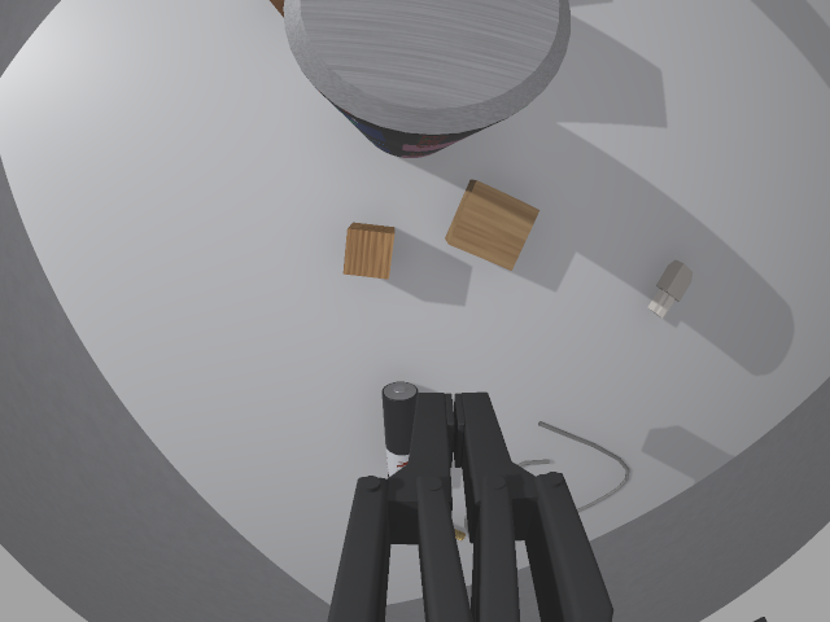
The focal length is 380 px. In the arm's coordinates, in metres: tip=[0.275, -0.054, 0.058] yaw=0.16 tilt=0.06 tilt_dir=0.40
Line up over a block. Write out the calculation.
Block: at (490, 224)
Going straight down, the gripper lands at: (432, 321)
Error right in the picture ~ 0.026 m
Error up in the picture ~ 0.057 m
Picture right, in the arm's axes = (cos(yaw), sin(yaw)) = (cos(0.16), sin(0.16)) = (0.987, 0.159)
Picture up, in the arm's axes = (-sin(yaw), cos(yaw)) = (-0.159, 0.987)
Move = error right * picture right + error up * picture up = 0.026 * (0.987, 0.159) + 0.057 * (-0.159, 0.987) = (0.017, 0.060) m
New position = tip + move = (0.275, -0.054) + (0.017, 0.060) = (0.292, 0.006) m
Length of the move = sqrt(0.017**2 + 0.060**2) = 0.062 m
Lined up before the move (within 0.02 m)? 0.062 >= 0.02, so no
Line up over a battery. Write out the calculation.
Battery: at (398, 423)
Going straight down, the gripper lands at: (432, 321)
Error right in the picture ~ -0.021 m
Error up in the picture ~ -0.054 m
Picture right, in the arm's axes = (cos(yaw), sin(yaw)) = (cos(0.16), sin(0.16)) = (0.987, 0.159)
Picture up, in the arm's axes = (-sin(yaw), cos(yaw)) = (-0.159, 0.987)
Move = error right * picture right + error up * picture up = -0.021 * (0.987, 0.159) + (-0.054) * (-0.159, 0.987) = (-0.012, -0.057) m
New position = tip + move = (0.275, -0.054) + (-0.012, -0.057) = (0.263, -0.111) m
Length of the move = sqrt((-0.012)**2 + (-0.057)**2) = 0.058 m
Lined up before the move (within 0.02 m)? 0.058 >= 0.02, so no
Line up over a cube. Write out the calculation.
Cube: at (368, 250)
Going straight down, the gripper lands at: (432, 321)
Error right in the picture ~ -0.032 m
Error up in the picture ~ 0.046 m
Picture right, in the arm's axes = (cos(yaw), sin(yaw)) = (cos(0.16), sin(0.16)) = (0.987, 0.159)
Picture up, in the arm's axes = (-sin(yaw), cos(yaw)) = (-0.159, 0.987)
Move = error right * picture right + error up * picture up = -0.032 * (0.987, 0.159) + 0.046 * (-0.159, 0.987) = (-0.039, 0.040) m
New position = tip + move = (0.275, -0.054) + (-0.039, 0.040) = (0.236, -0.014) m
Length of the move = sqrt((-0.039)**2 + 0.040**2) = 0.056 m
Lined up before the move (within 0.02 m)? 0.056 >= 0.02, so no
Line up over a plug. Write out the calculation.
Plug: at (671, 288)
Going straight down, the gripper lands at: (432, 321)
Error right in the picture ~ 0.147 m
Error up in the picture ~ 0.023 m
Picture right, in the arm's axes = (cos(yaw), sin(yaw)) = (cos(0.16), sin(0.16)) = (0.987, 0.159)
Picture up, in the arm's axes = (-sin(yaw), cos(yaw)) = (-0.159, 0.987)
Move = error right * picture right + error up * picture up = 0.147 * (0.987, 0.159) + 0.023 * (-0.159, 0.987) = (0.141, 0.046) m
New position = tip + move = (0.275, -0.054) + (0.141, 0.046) = (0.416, -0.008) m
Length of the move = sqrt(0.141**2 + 0.046**2) = 0.148 m
Lined up before the move (within 0.02 m)? 0.148 >= 0.02, so no
